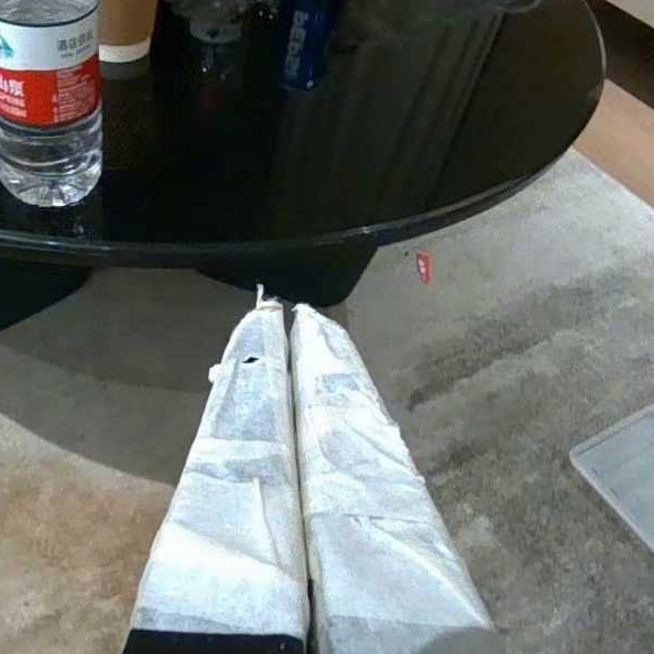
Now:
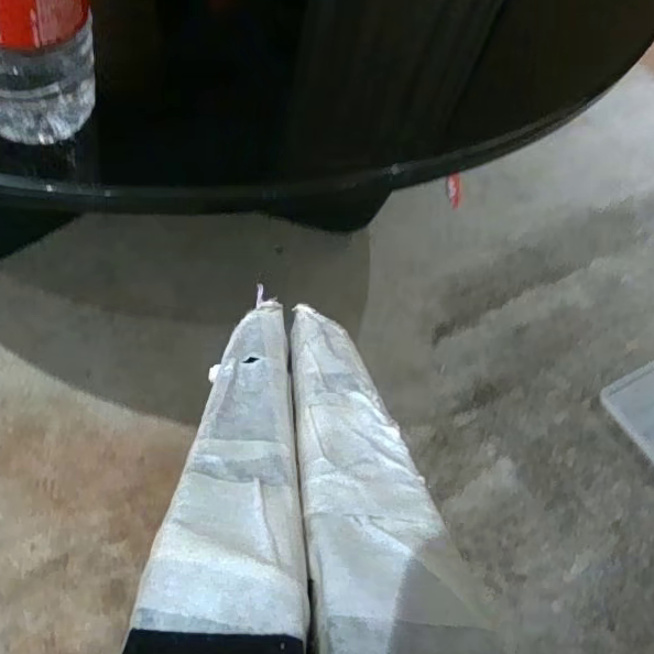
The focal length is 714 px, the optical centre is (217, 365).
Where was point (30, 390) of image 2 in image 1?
[25, 453]
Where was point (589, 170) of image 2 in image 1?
[548, 251]
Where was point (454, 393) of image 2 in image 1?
[431, 455]
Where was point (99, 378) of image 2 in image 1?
[92, 441]
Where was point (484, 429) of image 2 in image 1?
[461, 489]
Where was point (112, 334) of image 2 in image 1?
[105, 400]
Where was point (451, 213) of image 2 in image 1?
[423, 289]
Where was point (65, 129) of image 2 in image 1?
[75, 195]
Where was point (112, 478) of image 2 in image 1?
[104, 536]
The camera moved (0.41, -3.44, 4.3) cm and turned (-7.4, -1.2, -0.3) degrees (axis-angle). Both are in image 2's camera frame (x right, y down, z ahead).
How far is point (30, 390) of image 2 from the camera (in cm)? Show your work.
Match in image 1: (25, 453)
Lens distortion: small
With the camera's turn undone = (25, 453) rotated by (7.4, 1.2, 0.3) degrees = (42, 359)
Parallax in y = 359 - 390 = -31 px
Pixels from centre = 359 - 365 = -6 px
Depth = (focal length * move down - pixels from centre * move ahead) / parallax = (714 * (-3.44) - (-6) * 4.3) / (-31) = (-2456.16 - (-25.8)) / (-31) = -2430.36 / (-31) = 78.4 cm
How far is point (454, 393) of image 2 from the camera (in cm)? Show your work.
Match in image 1: (431, 455)
Lens distortion: small
With the camera's turn undone = (431, 455) rotated by (7.4, 1.2, 0.3) degrees = (445, 364)
Parallax in y = 364 - 393 = -29 px
Pixels from centre = 364 - 365 = -1 px
Depth = (focal length * move down - pixels from centre * move ahead) / parallax = (714 * (-3.44) - (-1) * 4.3) / (-29) = (-2456.16 - (-4.3)) / (-29) = -2451.86 / (-29) = 84.5 cm
